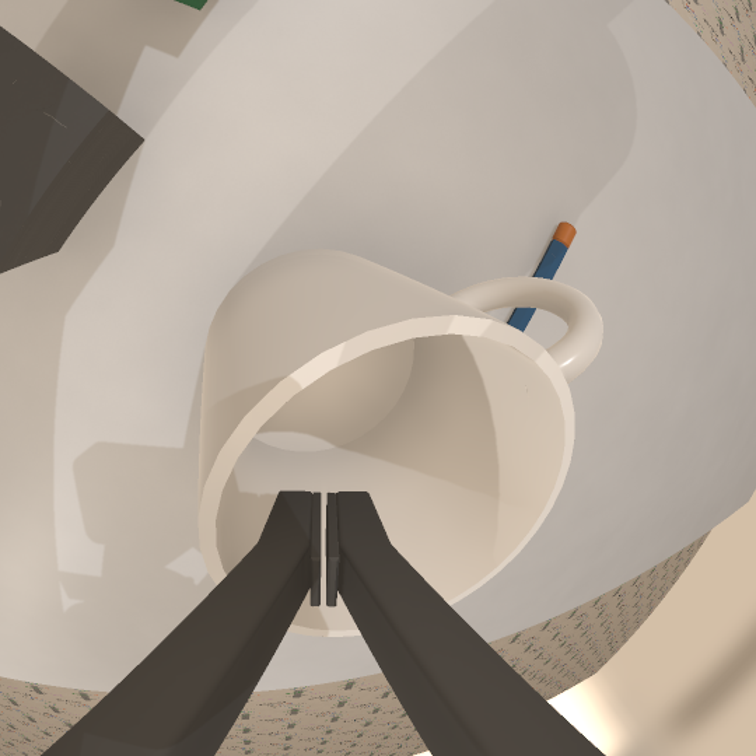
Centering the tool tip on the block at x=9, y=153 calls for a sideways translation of 69 millimetres to the left.
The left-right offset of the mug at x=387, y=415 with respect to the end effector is 26 millimetres to the right.
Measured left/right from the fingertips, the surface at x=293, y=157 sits 10 millimetres to the left.
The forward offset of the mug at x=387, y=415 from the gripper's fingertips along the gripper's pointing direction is 88 millimetres.
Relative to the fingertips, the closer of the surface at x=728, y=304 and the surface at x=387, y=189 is the surface at x=387, y=189.
